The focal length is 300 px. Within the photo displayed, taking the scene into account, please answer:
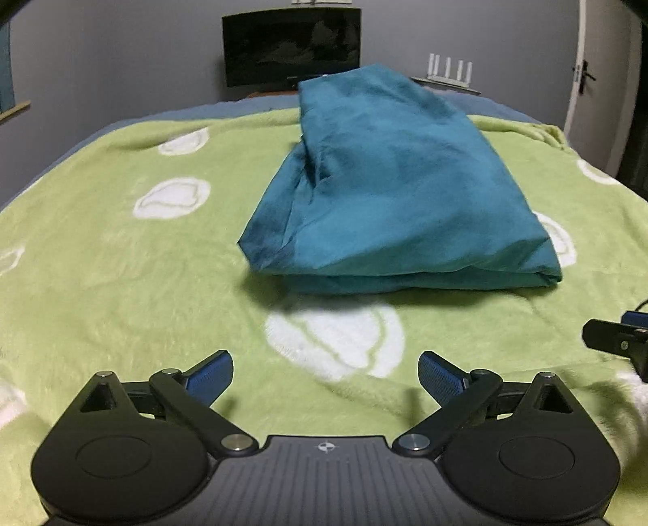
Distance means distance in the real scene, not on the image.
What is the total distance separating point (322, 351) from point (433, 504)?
0.19 metres

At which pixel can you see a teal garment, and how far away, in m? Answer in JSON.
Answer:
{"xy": [389, 190], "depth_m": 0.277}

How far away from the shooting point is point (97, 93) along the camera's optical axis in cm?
157.4

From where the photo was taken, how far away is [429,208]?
0.24m

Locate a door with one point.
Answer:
(587, 81)

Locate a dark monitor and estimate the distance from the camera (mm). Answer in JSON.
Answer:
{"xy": [292, 51], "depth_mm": 1382}

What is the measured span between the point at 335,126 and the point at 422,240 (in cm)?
19.7

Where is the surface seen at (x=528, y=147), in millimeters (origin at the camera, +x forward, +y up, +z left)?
(488, 303, -449)

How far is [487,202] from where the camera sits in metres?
0.24

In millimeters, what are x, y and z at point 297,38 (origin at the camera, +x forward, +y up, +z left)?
(1326, 1449, 121)

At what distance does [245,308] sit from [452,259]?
181mm

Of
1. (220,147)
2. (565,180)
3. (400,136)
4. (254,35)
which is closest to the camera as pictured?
(400,136)

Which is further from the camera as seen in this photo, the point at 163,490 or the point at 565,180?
the point at 565,180

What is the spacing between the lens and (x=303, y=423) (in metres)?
0.18

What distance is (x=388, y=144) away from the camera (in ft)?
0.97

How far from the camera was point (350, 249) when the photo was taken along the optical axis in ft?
0.77

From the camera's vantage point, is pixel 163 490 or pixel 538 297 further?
pixel 538 297

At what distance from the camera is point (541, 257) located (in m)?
0.25

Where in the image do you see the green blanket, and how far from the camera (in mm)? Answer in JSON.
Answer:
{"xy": [122, 283], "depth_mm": 284}

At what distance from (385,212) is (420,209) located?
3.1 centimetres

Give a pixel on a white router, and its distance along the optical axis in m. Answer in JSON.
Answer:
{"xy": [450, 81], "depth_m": 1.452}

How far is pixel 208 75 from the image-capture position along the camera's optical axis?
1.59 m
